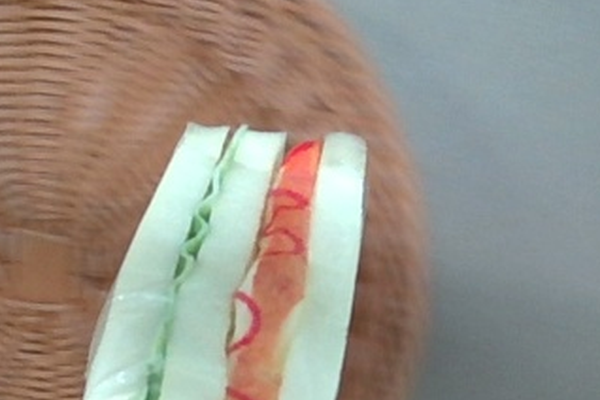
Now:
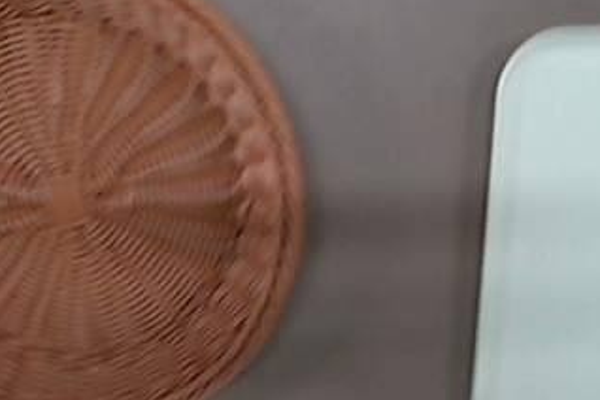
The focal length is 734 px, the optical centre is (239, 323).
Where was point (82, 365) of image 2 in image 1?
out of view
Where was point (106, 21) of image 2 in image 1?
[206, 45]
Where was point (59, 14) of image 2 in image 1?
[141, 7]
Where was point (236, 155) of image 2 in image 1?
hidden
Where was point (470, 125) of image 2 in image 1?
out of view
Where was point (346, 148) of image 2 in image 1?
[463, 352]
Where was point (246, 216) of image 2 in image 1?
hidden
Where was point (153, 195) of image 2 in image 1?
hidden
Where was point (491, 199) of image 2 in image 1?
out of view
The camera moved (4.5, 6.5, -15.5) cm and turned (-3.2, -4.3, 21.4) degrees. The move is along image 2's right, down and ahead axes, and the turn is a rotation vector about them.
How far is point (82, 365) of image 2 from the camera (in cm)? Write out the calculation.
Same point in image 1: out of view, so can't triangulate
Estimated depth ≈ 49.8 cm
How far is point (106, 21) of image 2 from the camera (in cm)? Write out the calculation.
Same point in image 1: (206, 45)
Lens distortion: small
Without the rotation = (206, 45) rotated by (3.2, 4.3, -21.4) degrees = (151, 22)
Disparity in x = 151 - 106 = 45 px
Pixels from centre = 151 - 239 = -88 px
Depth = (focal length × move right - pixels from centre × move ahead) / disparity = (734 × 4.5 - (-88) × (-15.5)) / 45 = (3303 - 1364) / 45 = 1939 / 45 = 43.1 cm
